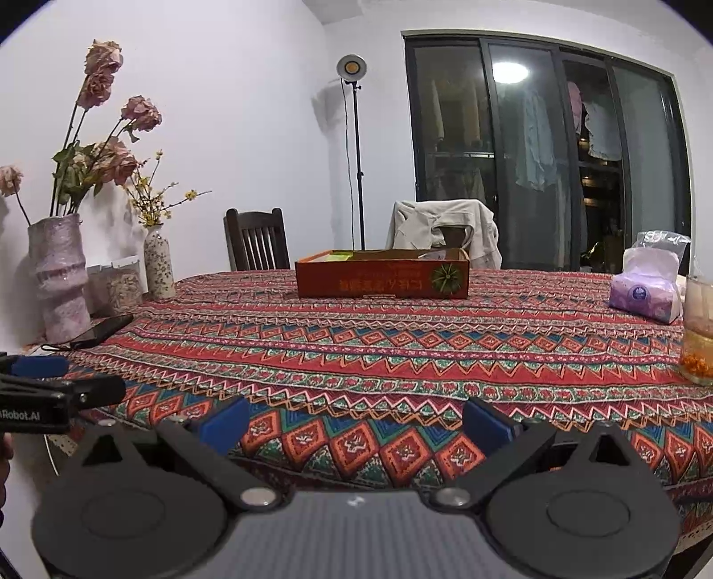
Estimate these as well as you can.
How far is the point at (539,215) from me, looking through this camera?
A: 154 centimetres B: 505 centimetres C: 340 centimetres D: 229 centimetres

D

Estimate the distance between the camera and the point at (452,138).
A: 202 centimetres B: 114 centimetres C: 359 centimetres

A

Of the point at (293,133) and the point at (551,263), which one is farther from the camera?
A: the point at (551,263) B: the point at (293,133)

A

